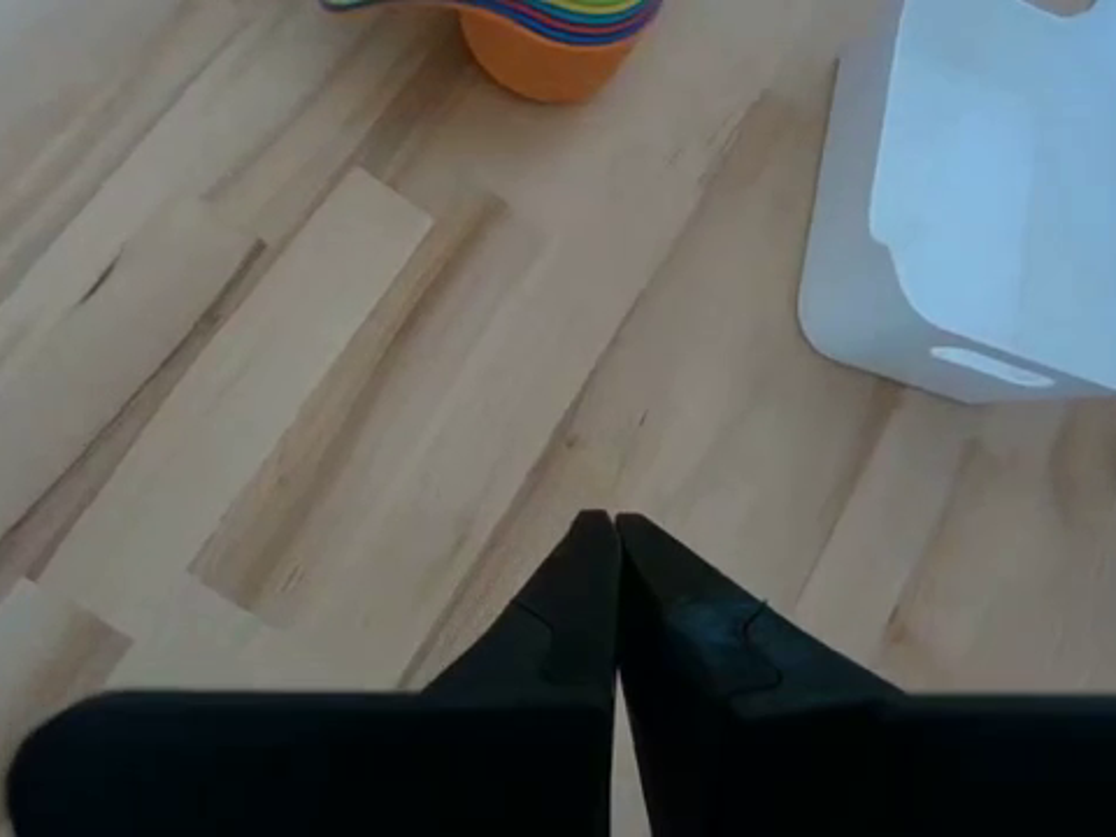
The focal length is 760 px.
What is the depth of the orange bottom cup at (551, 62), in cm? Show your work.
True span ≈ 6.1 cm
Opposite edges: (471, 49), (614, 73)
Span in pixels = √((614 − 471)² + (73 − 49)²) = 145 px
Distance from the camera = focal length × true span / span in pixels = 760 × 6.1 / 145 = 32.0 cm
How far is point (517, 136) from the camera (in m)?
0.340
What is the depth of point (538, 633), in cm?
6.8
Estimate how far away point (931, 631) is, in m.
0.361
